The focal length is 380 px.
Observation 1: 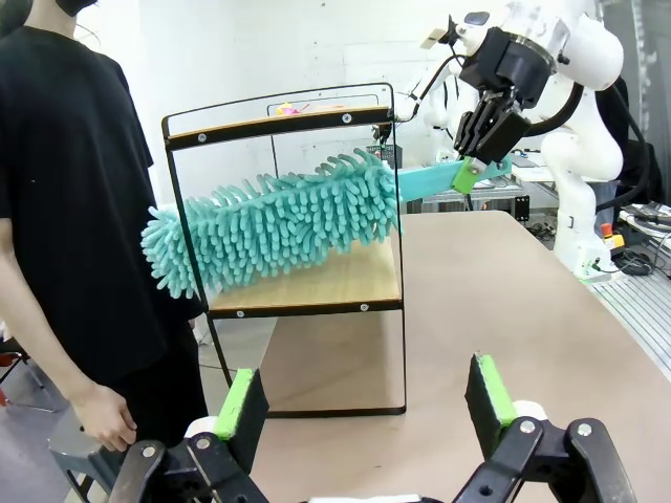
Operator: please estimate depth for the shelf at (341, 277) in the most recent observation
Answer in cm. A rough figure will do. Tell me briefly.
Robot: Estimated at 42 cm.
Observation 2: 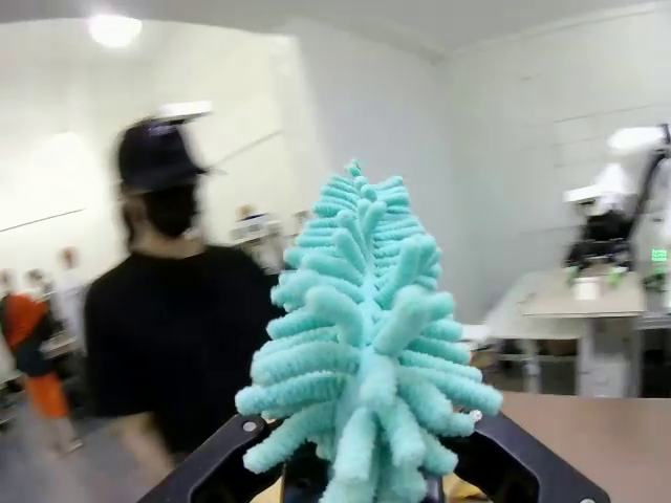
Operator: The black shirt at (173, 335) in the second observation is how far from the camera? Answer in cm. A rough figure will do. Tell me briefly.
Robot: 63 cm or so.
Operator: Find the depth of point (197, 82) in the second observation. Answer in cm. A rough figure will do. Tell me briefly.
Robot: I'd say 447 cm.
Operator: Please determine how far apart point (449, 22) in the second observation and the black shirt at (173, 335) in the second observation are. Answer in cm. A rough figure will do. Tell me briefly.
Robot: I'd say 292 cm.
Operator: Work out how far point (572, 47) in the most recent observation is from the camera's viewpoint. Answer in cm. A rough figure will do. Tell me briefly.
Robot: Point (572, 47) in the most recent observation sits about 236 cm away.
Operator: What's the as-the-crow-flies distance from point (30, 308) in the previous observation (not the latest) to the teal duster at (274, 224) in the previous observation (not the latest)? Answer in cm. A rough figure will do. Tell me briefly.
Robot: Best guess: 36 cm.
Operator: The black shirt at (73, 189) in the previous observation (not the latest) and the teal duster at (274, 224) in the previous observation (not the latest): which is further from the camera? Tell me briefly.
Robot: I'd go with the black shirt.
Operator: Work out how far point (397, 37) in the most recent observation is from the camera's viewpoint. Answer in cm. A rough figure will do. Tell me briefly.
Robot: The camera is 255 cm from point (397, 37) in the most recent observation.
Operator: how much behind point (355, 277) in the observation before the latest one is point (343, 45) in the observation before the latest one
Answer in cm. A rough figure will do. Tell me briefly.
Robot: Around 275 cm deeper.
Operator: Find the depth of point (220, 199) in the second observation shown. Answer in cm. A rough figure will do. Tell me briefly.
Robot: About 515 cm.
